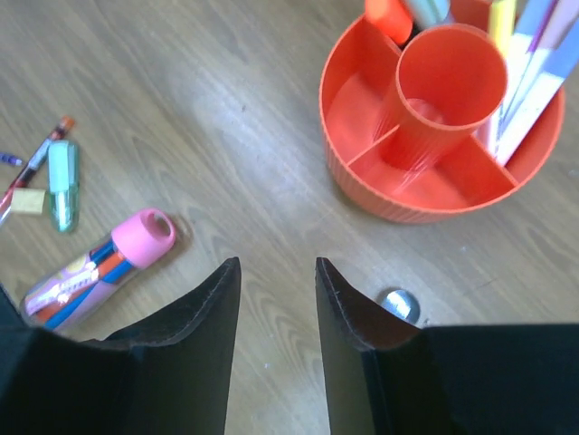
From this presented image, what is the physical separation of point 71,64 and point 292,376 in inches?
14.51

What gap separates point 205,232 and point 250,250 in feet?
0.14

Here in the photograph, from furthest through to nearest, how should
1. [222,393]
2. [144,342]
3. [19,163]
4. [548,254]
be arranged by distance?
[19,163], [548,254], [222,393], [144,342]

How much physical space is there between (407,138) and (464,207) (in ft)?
0.29

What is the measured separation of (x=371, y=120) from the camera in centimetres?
30.5

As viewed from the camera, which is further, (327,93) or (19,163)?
(19,163)

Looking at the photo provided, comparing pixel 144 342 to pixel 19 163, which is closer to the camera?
pixel 144 342

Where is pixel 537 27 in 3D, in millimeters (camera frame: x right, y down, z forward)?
(143, -111, 204)

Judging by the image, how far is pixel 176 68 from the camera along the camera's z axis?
343 millimetres

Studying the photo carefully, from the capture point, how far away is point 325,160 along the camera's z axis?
0.32 meters

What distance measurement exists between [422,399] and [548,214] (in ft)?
1.08

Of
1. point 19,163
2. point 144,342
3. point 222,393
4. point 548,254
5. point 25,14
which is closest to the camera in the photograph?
point 144,342

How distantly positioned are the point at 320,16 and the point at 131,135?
21.3 cm

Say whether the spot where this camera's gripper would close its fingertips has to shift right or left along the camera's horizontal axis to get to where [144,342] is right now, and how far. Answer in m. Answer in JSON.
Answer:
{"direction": "left", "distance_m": 0.022}

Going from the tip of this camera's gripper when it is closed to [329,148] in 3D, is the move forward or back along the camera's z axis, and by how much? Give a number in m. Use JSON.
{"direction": "forward", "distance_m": 0.081}

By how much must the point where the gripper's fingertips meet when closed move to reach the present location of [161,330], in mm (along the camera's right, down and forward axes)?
(-22, 4, -72)

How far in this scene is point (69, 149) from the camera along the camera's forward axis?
1.085 feet

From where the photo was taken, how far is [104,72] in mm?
350

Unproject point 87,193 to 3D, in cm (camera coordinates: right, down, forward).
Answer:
(-19.5, -2.5, 33.5)

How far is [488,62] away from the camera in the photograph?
20.2cm

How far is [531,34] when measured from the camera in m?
0.21

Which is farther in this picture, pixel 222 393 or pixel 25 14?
pixel 25 14

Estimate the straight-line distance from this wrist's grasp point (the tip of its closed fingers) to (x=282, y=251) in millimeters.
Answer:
164

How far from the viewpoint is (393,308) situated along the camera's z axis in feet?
0.95

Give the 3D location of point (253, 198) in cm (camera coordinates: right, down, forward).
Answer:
(-3.4, -1.8, 32.1)

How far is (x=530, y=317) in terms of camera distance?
28.8 centimetres

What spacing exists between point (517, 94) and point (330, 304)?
0.691ft
